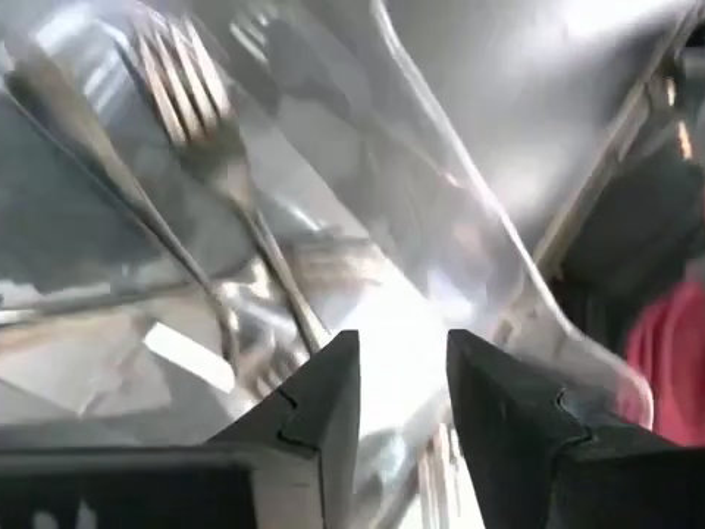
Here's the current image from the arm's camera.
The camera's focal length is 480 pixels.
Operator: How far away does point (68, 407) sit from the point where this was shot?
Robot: About 0.157 m.
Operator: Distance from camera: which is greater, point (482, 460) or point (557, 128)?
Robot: I think point (557, 128).
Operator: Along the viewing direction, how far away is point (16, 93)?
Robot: It's about 0.137 m away.
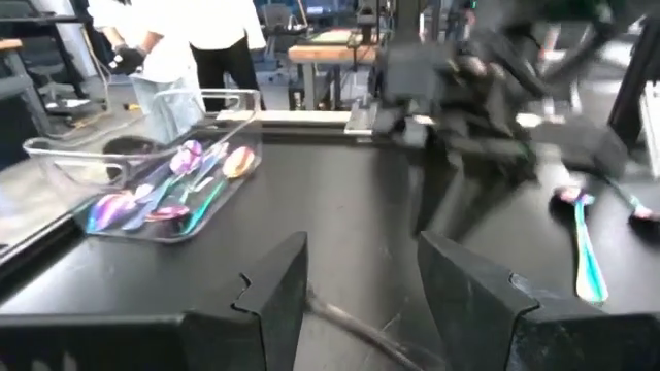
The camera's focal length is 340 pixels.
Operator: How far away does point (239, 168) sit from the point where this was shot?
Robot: About 0.473 m.
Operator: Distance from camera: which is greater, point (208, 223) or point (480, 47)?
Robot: I think point (208, 223).
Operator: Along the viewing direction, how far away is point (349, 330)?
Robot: It's about 0.254 m away.
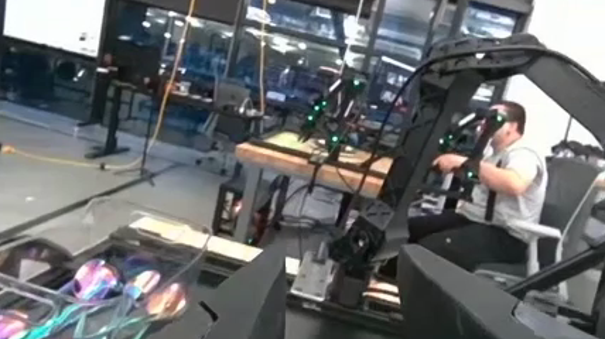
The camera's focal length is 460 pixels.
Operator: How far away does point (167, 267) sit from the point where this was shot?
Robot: About 0.647 m.
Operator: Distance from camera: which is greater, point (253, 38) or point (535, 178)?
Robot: I think point (253, 38).
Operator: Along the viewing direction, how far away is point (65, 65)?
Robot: It's about 4.457 m away.
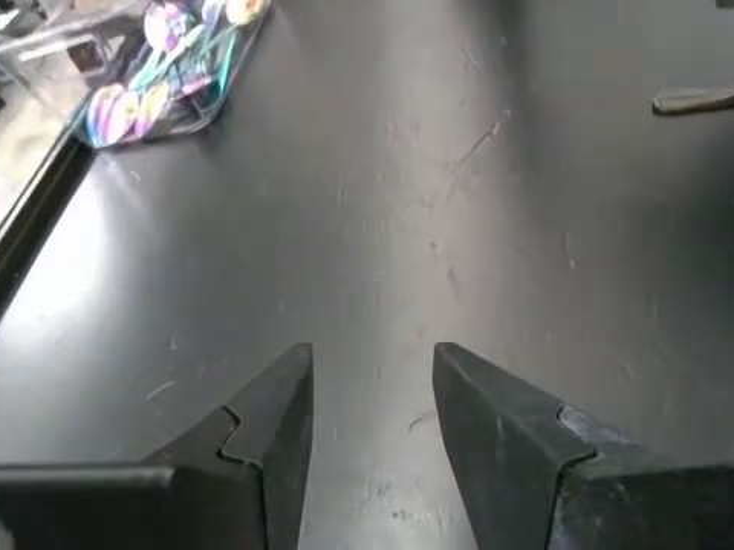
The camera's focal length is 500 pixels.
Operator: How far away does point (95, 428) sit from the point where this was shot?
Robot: About 0.250 m.
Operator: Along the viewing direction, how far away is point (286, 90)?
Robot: It's about 0.392 m away.
